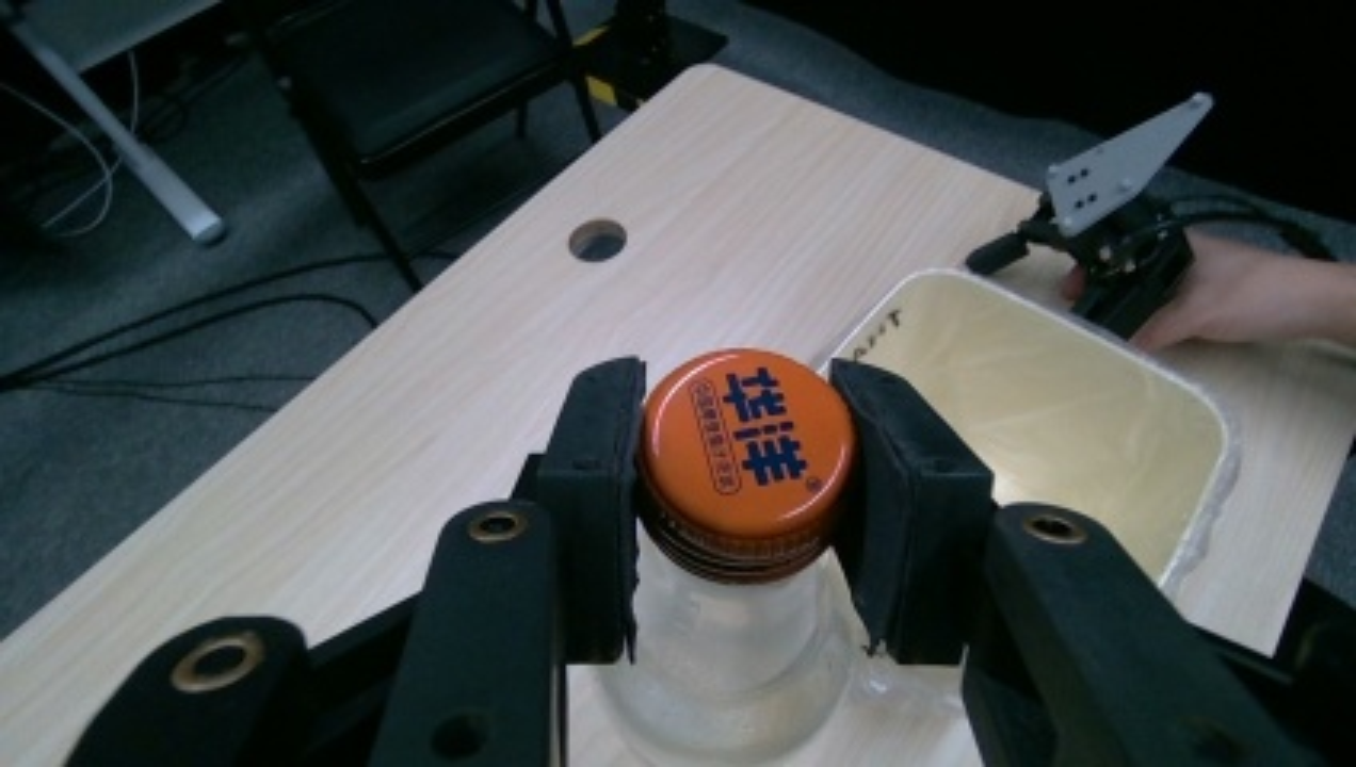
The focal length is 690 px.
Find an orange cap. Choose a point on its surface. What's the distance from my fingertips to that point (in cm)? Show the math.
Where the fingertips would meet: at (741, 423), depth ≈ 11.2 cm
Orange cap: at (746, 452), depth ≈ 8.8 cm
Forward = object depth − fingertip depth = 8.8 − 11.2 = -2.4 cm
Right of the fingertips ≈ -0.2 cm
Down from the fingertips ≈ 0.2 cm
Total distance = √(forward² + right² + down²) = √((-2.4)² + (-0.2)² + 0.2²) = 2.4 cm
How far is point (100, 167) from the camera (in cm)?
172.3
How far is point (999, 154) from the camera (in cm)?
141.6
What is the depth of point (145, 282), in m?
1.490
